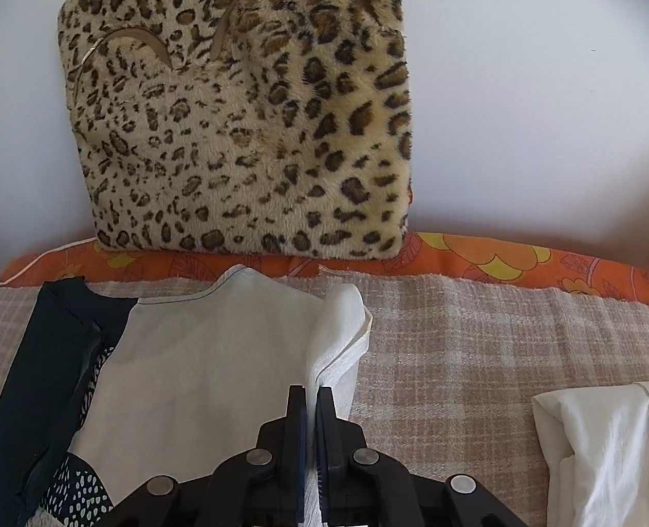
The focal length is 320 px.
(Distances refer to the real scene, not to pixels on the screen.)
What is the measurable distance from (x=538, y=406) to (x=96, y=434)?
31.9 centimetres

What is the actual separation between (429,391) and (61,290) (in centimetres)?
37.9

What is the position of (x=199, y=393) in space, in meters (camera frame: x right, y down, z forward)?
(-0.086, 0.088, 0.193)

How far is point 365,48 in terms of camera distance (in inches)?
7.56

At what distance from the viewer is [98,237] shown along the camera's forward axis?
319mm

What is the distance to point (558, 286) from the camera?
25.3 cm

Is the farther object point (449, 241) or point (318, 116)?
point (449, 241)

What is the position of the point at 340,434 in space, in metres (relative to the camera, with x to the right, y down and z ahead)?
(0.005, 0.050, 0.084)

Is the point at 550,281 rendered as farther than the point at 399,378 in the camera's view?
Yes

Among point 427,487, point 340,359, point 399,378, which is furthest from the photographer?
point 399,378

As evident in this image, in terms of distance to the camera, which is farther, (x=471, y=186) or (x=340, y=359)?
(x=471, y=186)

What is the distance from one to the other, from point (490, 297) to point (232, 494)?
242mm

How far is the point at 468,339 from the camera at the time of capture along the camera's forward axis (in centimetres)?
20.8

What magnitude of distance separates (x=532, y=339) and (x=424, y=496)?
0.200 meters

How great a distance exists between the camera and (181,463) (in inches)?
6.18

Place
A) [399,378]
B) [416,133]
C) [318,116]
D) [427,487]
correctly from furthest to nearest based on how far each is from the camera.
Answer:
[416,133], [318,116], [399,378], [427,487]

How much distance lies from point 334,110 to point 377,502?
9.41 inches

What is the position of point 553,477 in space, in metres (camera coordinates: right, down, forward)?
(0.143, 0.120, 0.120)

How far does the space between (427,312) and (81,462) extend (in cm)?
29.2

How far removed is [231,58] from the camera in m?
0.221

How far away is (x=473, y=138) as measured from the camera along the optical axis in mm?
304

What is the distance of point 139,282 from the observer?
28.1cm

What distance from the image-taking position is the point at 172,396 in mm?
191
